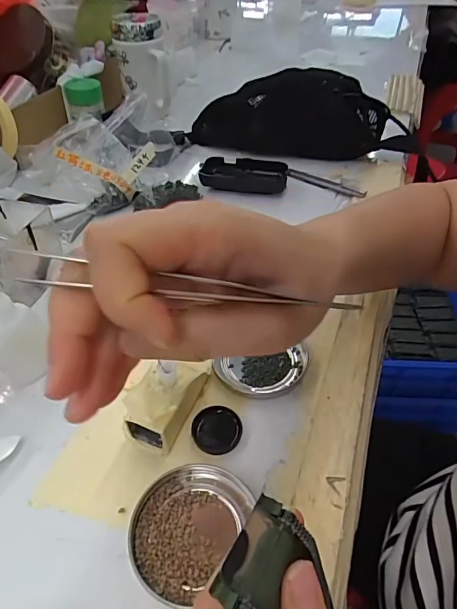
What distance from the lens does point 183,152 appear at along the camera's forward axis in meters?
0.63

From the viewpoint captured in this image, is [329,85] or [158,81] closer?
[329,85]

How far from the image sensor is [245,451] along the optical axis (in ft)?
1.00

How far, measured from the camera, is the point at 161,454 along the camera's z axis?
301mm

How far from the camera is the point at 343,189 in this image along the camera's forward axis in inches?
21.58

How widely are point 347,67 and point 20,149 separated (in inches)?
29.73

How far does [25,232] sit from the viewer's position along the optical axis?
382 millimetres

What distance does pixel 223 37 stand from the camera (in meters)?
1.14

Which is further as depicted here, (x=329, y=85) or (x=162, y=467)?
(x=329, y=85)

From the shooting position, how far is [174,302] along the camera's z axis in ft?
0.50

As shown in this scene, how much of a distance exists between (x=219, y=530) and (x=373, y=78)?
1.08 meters

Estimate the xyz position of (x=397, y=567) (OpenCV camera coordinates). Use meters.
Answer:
(0.129, 0.201, 0.328)

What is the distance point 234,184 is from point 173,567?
1.406 ft

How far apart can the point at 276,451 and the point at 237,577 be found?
5.96 inches

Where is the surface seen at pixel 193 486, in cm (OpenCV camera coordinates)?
(-2.4, 12.2, 28.7)

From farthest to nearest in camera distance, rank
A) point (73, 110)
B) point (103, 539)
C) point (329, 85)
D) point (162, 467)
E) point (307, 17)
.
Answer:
point (307, 17) > point (73, 110) > point (329, 85) > point (162, 467) > point (103, 539)

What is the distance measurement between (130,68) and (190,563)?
680 millimetres

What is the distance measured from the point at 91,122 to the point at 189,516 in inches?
18.36

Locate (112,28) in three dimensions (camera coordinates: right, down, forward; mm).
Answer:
(-173, -411, 638)

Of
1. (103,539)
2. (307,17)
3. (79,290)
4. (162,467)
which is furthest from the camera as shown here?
(307,17)

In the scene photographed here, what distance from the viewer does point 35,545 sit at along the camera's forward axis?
26.5 centimetres

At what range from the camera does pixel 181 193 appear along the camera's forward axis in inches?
20.67

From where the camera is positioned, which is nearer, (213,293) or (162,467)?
(213,293)
